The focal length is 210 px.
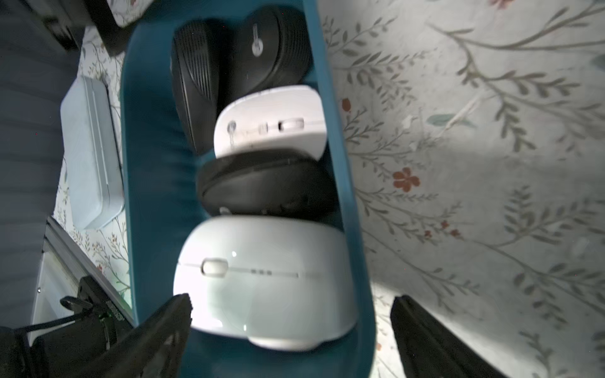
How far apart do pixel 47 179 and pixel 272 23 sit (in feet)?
1.71

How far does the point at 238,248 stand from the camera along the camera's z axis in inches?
4.80

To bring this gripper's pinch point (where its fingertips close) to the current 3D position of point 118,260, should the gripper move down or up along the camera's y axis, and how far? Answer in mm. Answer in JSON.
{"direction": "down", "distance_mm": 45}

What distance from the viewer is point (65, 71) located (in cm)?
37.8

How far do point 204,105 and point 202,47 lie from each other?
38 millimetres

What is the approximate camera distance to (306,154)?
0.466ft

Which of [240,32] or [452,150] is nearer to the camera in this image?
[452,150]

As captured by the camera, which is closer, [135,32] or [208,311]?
[208,311]

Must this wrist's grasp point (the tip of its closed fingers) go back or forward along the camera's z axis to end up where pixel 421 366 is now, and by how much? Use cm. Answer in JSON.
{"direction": "back", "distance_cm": 1.7}

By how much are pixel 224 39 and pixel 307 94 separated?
0.09 m

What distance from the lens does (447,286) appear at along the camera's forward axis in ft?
0.39

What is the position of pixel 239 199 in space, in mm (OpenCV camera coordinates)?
(-35, 8, 136)

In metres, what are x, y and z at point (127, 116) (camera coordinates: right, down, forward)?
(-0.139, -0.054, 0.178)

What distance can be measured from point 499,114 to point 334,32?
4.55 inches

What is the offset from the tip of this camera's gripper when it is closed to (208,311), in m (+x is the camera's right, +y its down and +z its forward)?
(-0.048, 0.015, 0.023)

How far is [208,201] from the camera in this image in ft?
0.47

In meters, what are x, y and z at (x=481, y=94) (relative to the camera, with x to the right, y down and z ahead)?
(0.104, -0.046, 0.117)

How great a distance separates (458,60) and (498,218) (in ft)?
0.28

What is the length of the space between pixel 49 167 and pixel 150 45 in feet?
1.35

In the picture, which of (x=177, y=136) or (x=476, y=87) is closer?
(x=476, y=87)

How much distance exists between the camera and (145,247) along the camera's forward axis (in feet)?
0.56

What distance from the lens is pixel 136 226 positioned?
0.557ft

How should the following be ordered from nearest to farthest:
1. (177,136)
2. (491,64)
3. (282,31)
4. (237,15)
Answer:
(491,64)
(282,31)
(237,15)
(177,136)

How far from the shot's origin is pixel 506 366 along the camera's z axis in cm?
10.7

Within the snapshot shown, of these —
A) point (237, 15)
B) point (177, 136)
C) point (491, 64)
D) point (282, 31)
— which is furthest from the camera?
point (177, 136)

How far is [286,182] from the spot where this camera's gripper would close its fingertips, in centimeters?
6.4

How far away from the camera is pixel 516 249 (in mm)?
107
